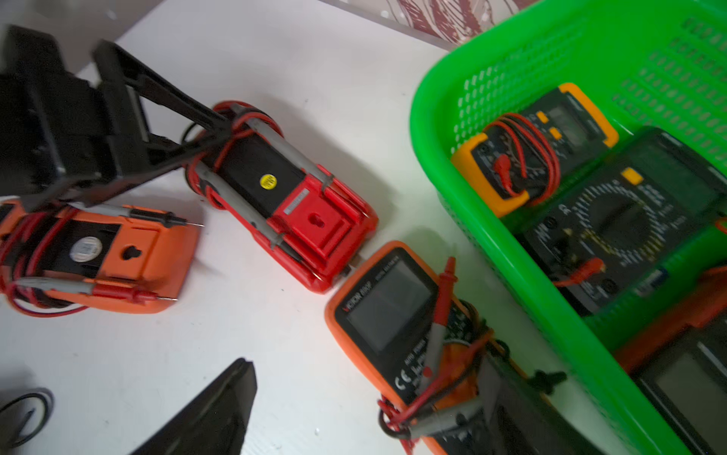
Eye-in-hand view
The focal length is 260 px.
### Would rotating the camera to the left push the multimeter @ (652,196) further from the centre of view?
yes

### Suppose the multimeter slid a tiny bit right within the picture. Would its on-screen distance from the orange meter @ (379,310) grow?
yes

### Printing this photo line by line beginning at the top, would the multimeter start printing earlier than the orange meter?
yes

